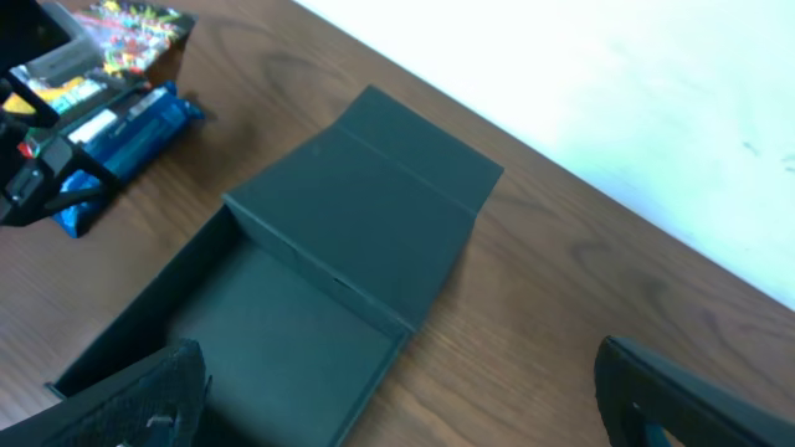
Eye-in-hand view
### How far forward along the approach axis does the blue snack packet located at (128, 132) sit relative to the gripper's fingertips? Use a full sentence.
The approach-axis offset between the TCP and the blue snack packet located at (128, 132) is 33.5 cm.

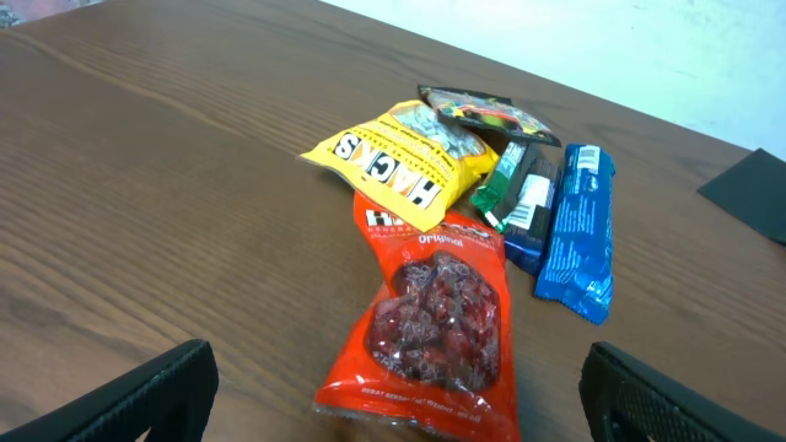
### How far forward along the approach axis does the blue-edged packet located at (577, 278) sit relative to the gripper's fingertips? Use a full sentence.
The approach-axis offset between the TCP and the blue-edged packet located at (577, 278) is 15.8 cm.

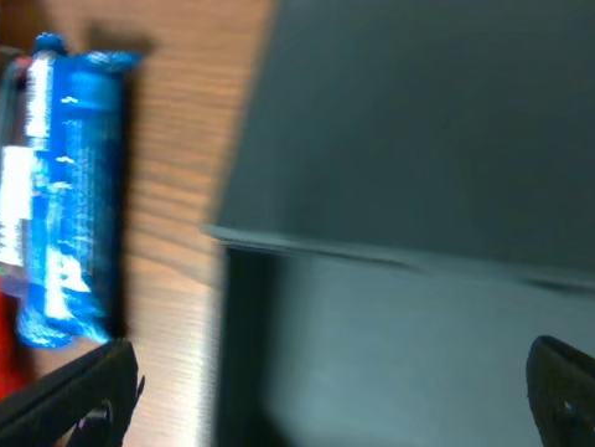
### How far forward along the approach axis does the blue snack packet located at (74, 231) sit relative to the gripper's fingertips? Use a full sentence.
The approach-axis offset between the TCP and the blue snack packet located at (74, 231) is 11.7 cm.

